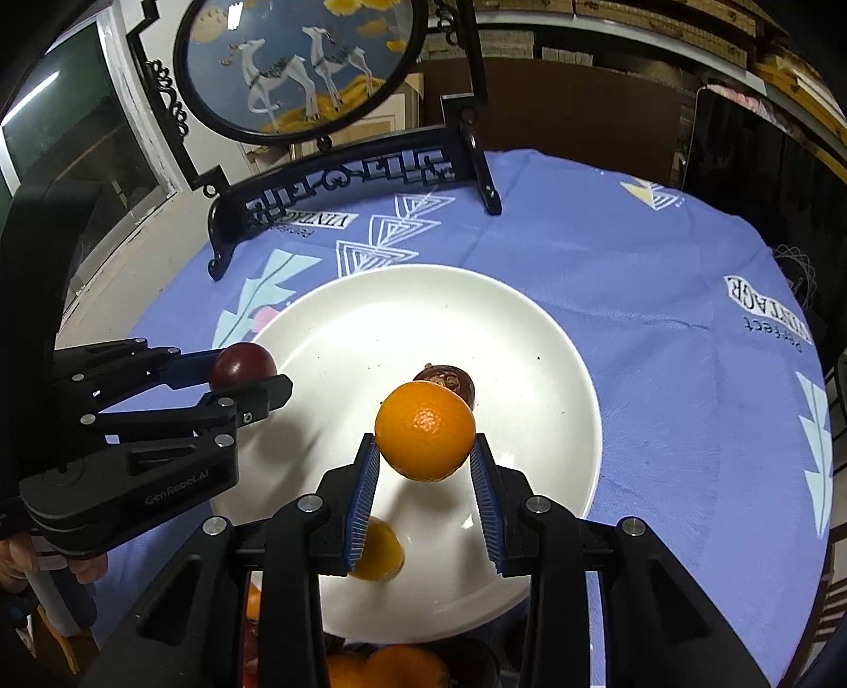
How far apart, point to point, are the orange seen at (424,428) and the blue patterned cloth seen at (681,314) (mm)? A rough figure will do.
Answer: about 258 millimeters
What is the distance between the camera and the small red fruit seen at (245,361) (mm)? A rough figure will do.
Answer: about 149 millimeters
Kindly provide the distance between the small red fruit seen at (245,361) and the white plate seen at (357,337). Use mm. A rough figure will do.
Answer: about 110 millimeters
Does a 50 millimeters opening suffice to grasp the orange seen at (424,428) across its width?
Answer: yes
